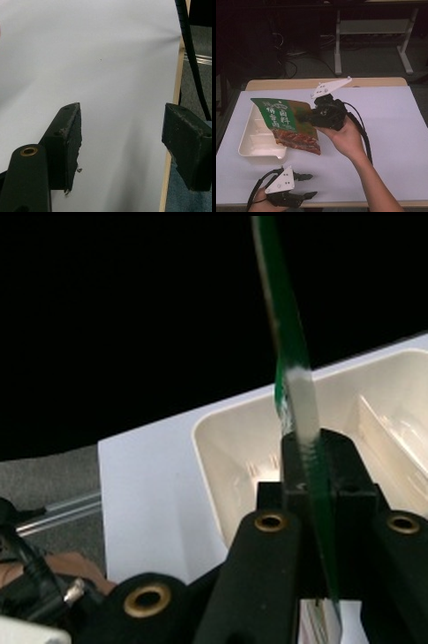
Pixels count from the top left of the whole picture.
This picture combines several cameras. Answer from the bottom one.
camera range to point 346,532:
7.3 centimetres
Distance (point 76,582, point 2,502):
28.9 centimetres
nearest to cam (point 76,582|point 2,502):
Point 76,582
